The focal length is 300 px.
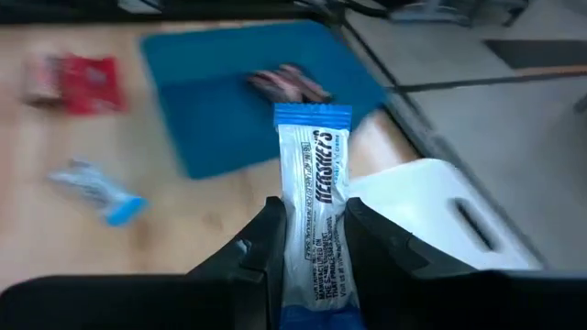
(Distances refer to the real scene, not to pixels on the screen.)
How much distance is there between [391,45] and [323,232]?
2434 millimetres

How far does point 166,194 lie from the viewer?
12.05 inches

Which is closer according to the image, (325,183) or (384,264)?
(384,264)

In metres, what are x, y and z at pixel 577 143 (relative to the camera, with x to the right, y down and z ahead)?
(1.863, -0.132, 1.932)

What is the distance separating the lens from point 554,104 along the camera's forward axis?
7.097 feet

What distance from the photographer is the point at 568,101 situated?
2235mm

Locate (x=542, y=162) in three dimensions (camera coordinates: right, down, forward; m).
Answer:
(1.481, -0.006, 1.748)

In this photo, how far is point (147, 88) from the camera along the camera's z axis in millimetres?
392

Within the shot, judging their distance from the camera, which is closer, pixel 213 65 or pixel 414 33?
pixel 213 65

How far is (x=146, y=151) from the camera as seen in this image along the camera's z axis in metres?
0.333

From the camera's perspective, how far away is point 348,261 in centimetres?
9.6

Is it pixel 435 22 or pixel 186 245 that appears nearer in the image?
pixel 186 245

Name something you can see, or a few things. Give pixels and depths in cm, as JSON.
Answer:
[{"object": "blue-and-white candy bar", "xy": [313, 170], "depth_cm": 10.0}]

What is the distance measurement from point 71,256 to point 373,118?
38.8 cm

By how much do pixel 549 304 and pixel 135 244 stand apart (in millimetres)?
299

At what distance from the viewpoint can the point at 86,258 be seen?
256 mm

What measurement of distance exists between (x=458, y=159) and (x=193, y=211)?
1.670 metres

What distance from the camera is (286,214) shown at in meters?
0.094
